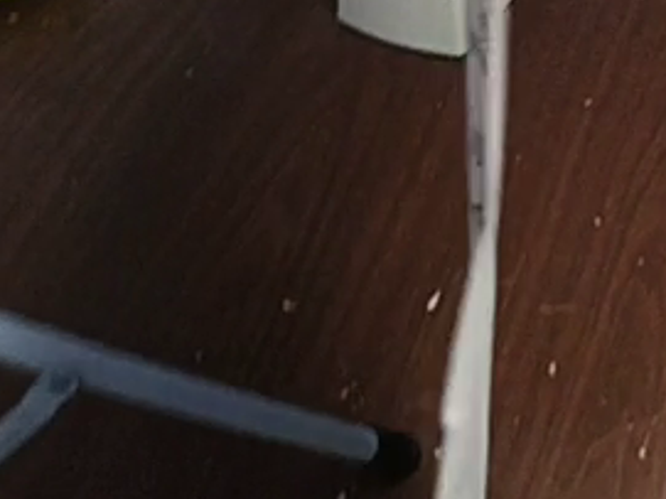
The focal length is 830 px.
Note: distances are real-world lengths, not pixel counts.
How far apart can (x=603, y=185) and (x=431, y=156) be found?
9.3 cm

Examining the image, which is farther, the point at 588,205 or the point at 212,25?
the point at 212,25

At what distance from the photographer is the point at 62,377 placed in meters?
0.238

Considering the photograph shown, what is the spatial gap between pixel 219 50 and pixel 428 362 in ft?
0.874

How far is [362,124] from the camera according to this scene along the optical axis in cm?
46.4

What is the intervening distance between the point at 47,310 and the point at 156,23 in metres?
0.238

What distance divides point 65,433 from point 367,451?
0.149 m

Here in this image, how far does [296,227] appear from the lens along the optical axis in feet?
1.387

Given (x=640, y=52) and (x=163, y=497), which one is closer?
(x=163, y=497)

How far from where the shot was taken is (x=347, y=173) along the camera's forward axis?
442 mm

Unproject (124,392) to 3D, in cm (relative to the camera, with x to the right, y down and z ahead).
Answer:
(-6.5, 4.3, 24.7)

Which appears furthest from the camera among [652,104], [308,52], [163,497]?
[308,52]

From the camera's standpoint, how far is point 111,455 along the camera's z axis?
1.169ft

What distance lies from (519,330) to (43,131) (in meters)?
0.320

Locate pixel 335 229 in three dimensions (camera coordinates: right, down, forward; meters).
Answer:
(0.001, -0.010, 0.418)

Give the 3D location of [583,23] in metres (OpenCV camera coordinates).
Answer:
(0.158, -0.146, 0.500)

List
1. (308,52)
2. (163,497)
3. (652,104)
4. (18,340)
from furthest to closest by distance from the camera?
1. (308,52)
2. (652,104)
3. (163,497)
4. (18,340)

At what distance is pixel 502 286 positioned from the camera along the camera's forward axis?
38.3 centimetres

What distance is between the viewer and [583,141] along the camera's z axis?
0.436 metres

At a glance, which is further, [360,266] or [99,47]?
[99,47]

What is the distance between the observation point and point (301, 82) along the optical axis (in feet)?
1.620

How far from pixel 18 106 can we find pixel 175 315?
0.725ft

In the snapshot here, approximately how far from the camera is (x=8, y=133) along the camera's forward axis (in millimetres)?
506
